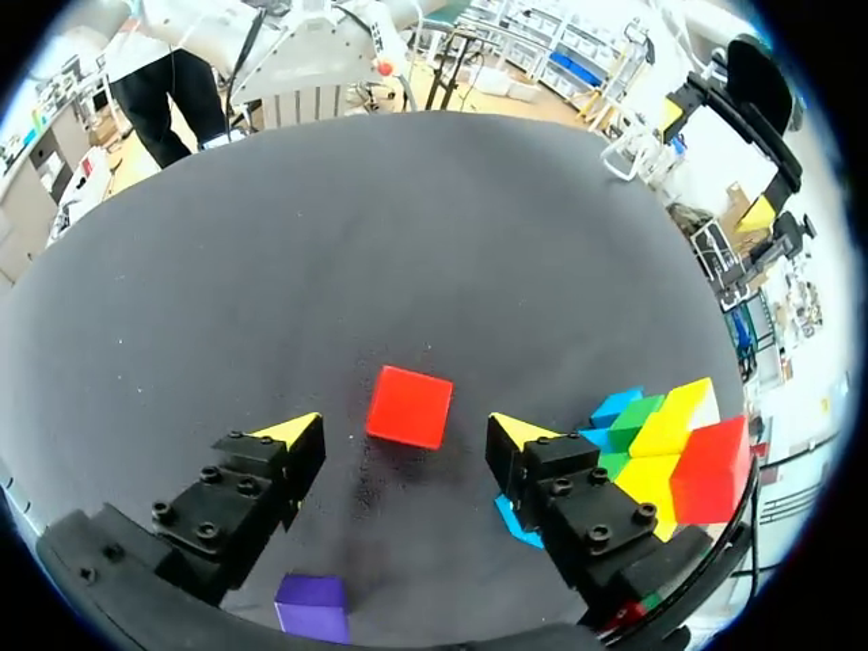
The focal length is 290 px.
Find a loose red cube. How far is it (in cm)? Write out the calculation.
Position in the image: (410, 408)
Opposite edges: (372, 399), (446, 416)
Size in the image = √((446 - 372)² + (416 - 399)²) = 76 px
Actual size ≈ 3.1 cm
Distance from the camera = focal length · actual size / size in the image = 290 · 3.1 / 76 = 11.8 cm
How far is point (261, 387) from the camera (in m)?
0.12
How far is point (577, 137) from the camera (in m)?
0.35
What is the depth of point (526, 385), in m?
0.16
